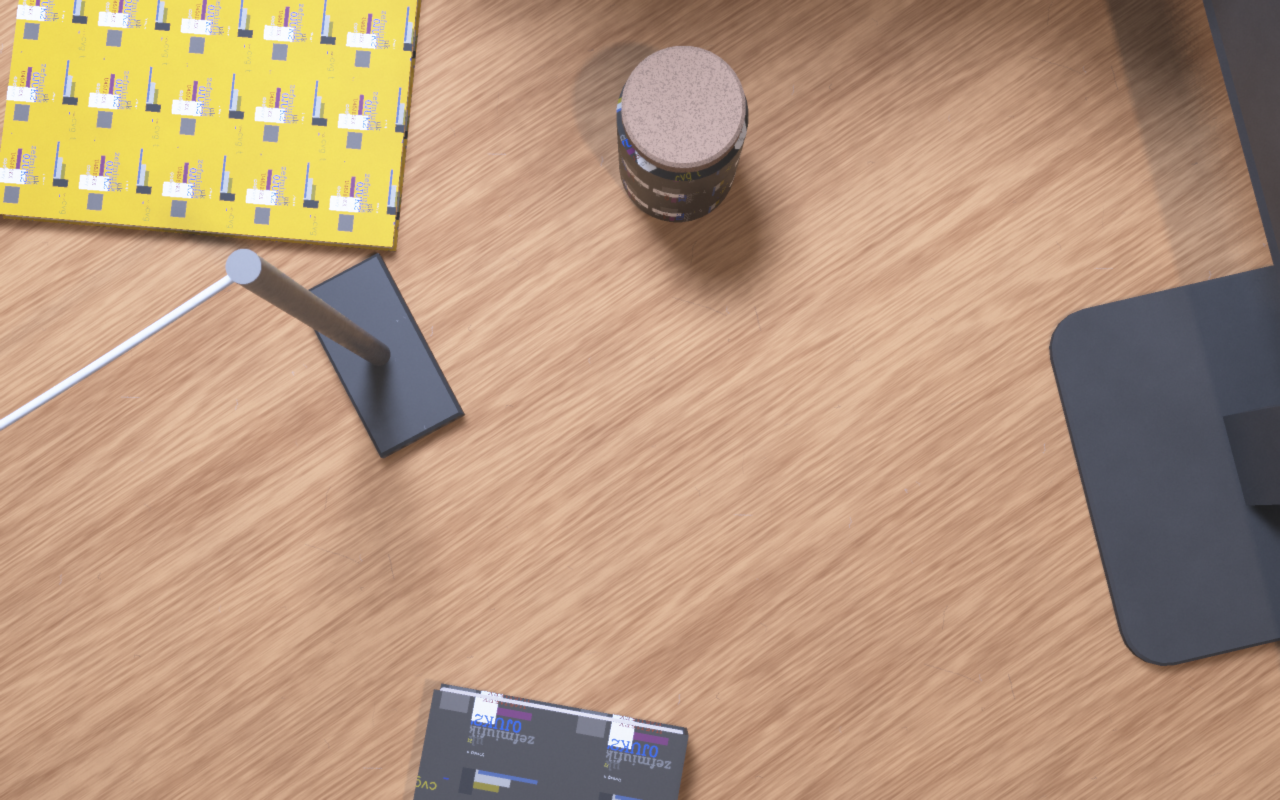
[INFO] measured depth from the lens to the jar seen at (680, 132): 78.9 centimeters
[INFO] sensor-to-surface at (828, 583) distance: 90.6 centimeters
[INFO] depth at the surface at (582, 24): 93.4 centimeters
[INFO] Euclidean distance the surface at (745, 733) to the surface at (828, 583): 10.3 centimeters
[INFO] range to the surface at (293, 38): 91.7 centimeters
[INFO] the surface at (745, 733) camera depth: 89.8 centimeters
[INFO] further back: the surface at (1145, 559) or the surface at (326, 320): the surface at (1145, 559)
